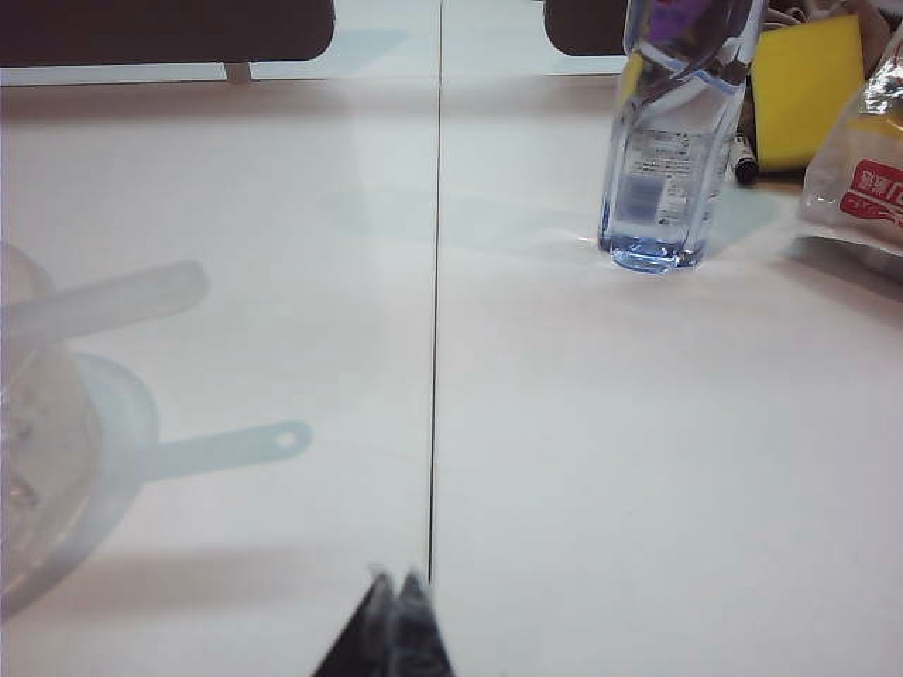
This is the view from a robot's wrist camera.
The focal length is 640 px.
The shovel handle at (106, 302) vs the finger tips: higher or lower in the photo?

higher

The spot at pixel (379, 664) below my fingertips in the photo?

yes

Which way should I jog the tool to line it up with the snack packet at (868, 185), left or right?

right

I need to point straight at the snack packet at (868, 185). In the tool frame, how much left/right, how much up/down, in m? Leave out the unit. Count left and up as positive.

-0.218, -0.028

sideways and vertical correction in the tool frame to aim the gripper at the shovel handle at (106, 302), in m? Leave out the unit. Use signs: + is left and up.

0.187, -0.085

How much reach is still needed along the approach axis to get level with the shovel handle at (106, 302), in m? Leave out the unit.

0.241

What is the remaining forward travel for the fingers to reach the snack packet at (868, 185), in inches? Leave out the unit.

10.7

